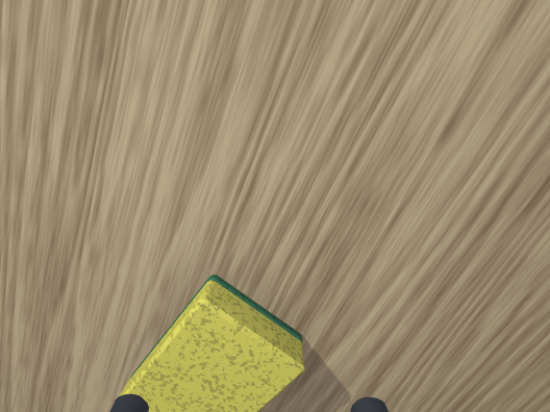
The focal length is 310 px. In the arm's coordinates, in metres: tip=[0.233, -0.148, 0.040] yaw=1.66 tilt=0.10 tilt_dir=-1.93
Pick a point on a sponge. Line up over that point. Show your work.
Sponge: pixel (215, 369)
Going straight down, the gripper lands at: (261, 299)
Offset right in the picture ≈ -0.022 m
Offset up in the picture ≈ -0.026 m
Picture right, in the arm's axes = (cos(yaw), sin(yaw)) = (cos(1.66), sin(1.66)) = (-0.089, 0.996)
Picture up, in the arm's axes = (-sin(yaw), cos(yaw)) = (-0.996, -0.089)
Move = offset right × picture right + offset up × picture up = -0.022 × (-0.089, 0.996) + (-0.026) × (-0.996, -0.089) = (0.028, -0.020) m
New position = tip + move = (0.233, -0.148) + (0.028, -0.020) = (0.261, -0.168) m
Length of the move = √(0.028² + (-0.020)²) = 0.034 m
Lined up before moving (within 0.02 m)? 0.034 ≥ 0.02, so no
